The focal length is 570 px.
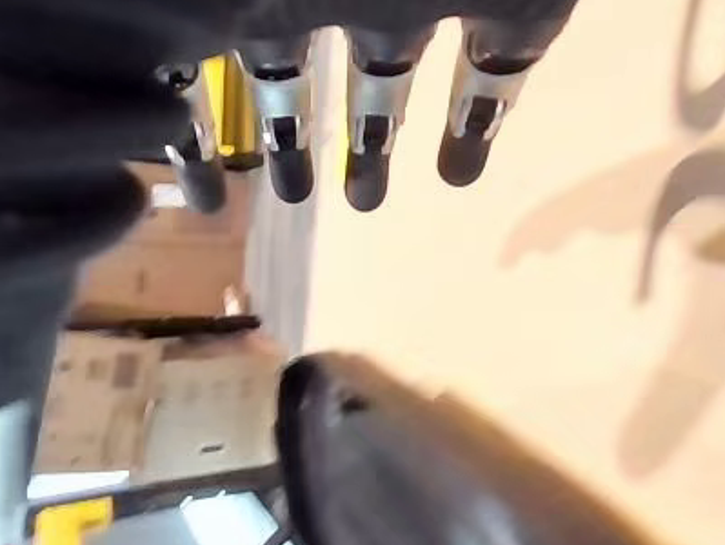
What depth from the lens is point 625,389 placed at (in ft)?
0.896

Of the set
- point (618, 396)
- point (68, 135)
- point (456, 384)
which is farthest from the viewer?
point (456, 384)

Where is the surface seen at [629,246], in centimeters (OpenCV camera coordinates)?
(11.8, -1.2, 27.4)

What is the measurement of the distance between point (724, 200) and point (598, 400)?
0.333ft

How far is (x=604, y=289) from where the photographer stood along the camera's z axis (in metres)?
0.284

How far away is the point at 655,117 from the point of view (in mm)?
266

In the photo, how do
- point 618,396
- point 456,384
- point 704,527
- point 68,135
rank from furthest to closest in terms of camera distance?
1. point 456,384
2. point 618,396
3. point 704,527
4. point 68,135

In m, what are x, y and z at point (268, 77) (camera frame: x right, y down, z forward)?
(-0.023, -0.047, 0.137)

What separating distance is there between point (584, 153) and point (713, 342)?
4.05 inches

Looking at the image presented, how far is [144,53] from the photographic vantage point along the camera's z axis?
0.062 metres

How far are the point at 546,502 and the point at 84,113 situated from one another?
0.263m

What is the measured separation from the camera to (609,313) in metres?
0.281

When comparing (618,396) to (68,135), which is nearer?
(68,135)

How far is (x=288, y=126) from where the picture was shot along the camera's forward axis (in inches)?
6.34

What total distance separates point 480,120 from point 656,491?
0.200m

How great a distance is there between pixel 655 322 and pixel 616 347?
0.022 m

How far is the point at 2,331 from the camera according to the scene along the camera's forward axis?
0.234ft

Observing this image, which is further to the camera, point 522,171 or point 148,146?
point 522,171

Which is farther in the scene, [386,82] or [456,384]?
[456,384]

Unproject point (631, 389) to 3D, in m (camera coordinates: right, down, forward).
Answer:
(0.118, 0.052, 0.271)

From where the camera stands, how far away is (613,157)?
0.924 ft

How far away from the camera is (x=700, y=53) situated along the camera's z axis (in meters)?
0.251

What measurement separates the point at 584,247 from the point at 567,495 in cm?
11.7
